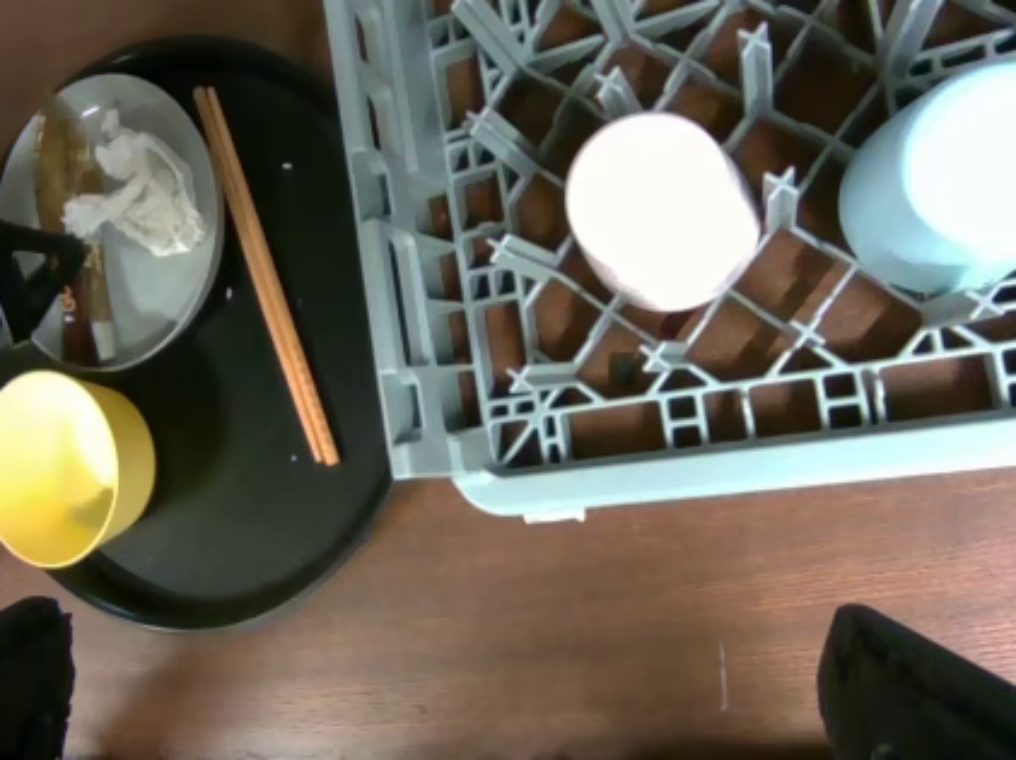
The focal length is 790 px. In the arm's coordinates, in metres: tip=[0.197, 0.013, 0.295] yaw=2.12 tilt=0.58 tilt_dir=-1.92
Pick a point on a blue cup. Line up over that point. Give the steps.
Blue cup: at (983, 170)
Going straight down, the gripper lands at: (681, 441)
Gap right in the picture ≈ 0.098 m
Gap up in the picture ≈ 0.096 m
Picture right, in the arm's axes = (cos(yaw), sin(yaw)) = (cos(2.12), sin(2.12)) = (-0.522, 0.853)
Picture up, in the arm's axes = (-sin(yaw), cos(yaw)) = (-0.853, -0.522)
Move = gap right · picture right + gap up · picture up = 0.098 · (-0.522, 0.853) + 0.096 · (-0.853, -0.522) = (-0.133, 0.033) m
Target = tip + move = (0.197, 0.013) + (-0.133, 0.033) = (0.064, 0.046) m
Length of the move = √((-0.133)² + 0.033²) = 0.137 m
Lined up to begin with (within 0.02 m)? 0.137 ≥ 0.02, so no
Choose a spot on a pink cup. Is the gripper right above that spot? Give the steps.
Pink cup: at (660, 208)
Going straight down, the gripper lands at: (681, 441)
Gap right in the picture ≈ 0.001 m
Gap up in the picture ≈ 0.090 m
Picture right, in the arm's axes = (cos(yaw), sin(yaw)) = (cos(2.12), sin(2.12)) = (-0.522, 0.853)
Picture up, in the arm's axes = (-sin(yaw), cos(yaw)) = (-0.853, -0.522)
Move = gap right · picture right + gap up · picture up = 0.001 · (-0.522, 0.853) + 0.090 · (-0.853, -0.522) = (-0.077, -0.046) m
Target = tip + move = (0.197, 0.013) + (-0.077, -0.046) = (0.120, -0.033) m
Length of the move = √((-0.077)² + (-0.046)²) = 0.090 m
Lined up (within 0.02 m)? 0.090 ≥ 0.02, so no
